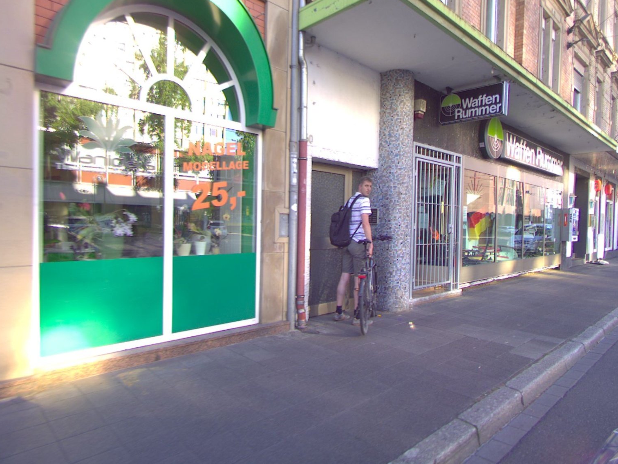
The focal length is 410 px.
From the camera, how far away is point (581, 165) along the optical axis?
553 inches

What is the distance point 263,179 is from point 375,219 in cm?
239

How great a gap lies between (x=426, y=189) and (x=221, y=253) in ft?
15.8

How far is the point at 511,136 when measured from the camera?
930 centimetres

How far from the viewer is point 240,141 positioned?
15.4 feet

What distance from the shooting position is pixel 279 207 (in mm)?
4988

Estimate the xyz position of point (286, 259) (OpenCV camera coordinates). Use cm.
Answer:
(-29, 33, 511)

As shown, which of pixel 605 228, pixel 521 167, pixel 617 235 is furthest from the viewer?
pixel 617 235

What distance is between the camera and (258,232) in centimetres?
489

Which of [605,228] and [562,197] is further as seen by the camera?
[605,228]

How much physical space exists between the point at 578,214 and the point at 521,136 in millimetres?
5176

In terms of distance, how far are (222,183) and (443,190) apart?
4939 millimetres

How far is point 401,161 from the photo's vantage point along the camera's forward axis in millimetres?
6364

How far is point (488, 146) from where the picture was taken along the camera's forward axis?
8.47m

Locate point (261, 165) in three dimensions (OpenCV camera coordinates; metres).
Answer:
(-0.58, -0.78, 4.91)

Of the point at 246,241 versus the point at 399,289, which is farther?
the point at 399,289

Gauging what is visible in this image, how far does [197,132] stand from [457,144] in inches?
189

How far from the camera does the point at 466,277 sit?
826 centimetres

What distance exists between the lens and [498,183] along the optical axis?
10875 millimetres

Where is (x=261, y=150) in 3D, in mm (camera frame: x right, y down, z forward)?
(-582, -947, 4911)

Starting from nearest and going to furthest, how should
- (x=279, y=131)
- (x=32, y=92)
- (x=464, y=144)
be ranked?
(x=32, y=92) → (x=279, y=131) → (x=464, y=144)

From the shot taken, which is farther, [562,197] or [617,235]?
[617,235]

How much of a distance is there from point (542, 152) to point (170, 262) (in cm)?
1030
